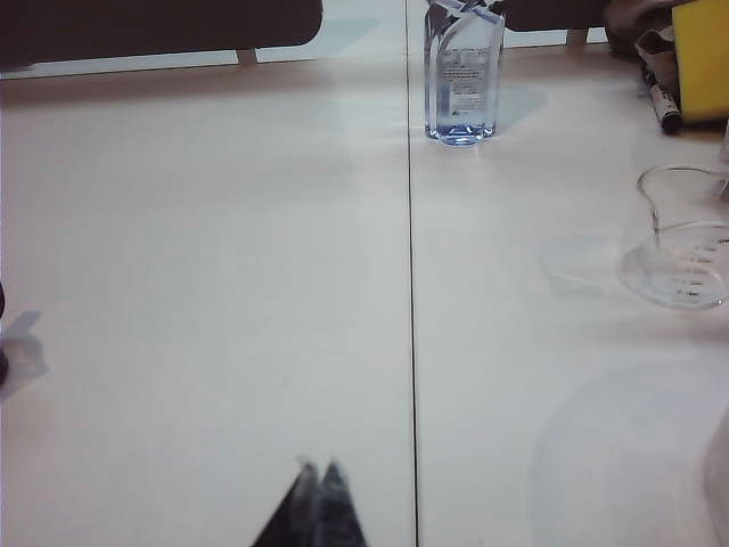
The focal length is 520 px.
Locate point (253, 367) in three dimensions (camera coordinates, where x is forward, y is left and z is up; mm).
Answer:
(265, 60, -49)

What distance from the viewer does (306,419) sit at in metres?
0.24

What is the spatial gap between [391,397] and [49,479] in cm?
15.3

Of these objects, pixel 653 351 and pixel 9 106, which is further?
pixel 9 106

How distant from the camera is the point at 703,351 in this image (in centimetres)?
25.2

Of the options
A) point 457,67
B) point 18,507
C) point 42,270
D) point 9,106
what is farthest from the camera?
point 9,106

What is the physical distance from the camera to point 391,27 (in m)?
0.74

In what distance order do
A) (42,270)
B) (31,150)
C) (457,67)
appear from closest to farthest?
1. (42,270)
2. (457,67)
3. (31,150)

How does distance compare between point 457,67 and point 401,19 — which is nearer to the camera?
point 457,67

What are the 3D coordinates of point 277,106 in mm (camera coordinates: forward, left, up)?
(540, 97, 172)

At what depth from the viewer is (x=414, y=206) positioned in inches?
14.67

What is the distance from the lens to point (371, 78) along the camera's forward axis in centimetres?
58.7

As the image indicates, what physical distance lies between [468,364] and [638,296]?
107mm

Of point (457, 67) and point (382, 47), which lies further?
point (382, 47)

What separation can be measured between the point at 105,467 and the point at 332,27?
0.69 meters

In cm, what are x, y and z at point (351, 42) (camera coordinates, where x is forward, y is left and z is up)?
(69.5, 2.6, 30.6)

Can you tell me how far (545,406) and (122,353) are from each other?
0.22m

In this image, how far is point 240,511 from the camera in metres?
0.21

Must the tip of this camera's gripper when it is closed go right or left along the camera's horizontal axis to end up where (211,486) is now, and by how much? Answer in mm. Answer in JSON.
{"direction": "left", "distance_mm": 57}

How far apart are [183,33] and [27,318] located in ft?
1.45

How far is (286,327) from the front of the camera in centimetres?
28.6

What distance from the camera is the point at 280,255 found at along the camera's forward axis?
338mm

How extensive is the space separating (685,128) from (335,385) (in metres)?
0.38

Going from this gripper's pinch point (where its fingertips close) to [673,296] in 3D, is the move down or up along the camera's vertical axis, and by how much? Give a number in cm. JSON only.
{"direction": "up", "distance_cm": 2.4}

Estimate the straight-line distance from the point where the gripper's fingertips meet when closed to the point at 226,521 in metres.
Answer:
0.13

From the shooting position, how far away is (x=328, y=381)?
0.26m

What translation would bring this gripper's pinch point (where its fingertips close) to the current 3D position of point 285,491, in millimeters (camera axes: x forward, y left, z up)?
(116, 26, -52)
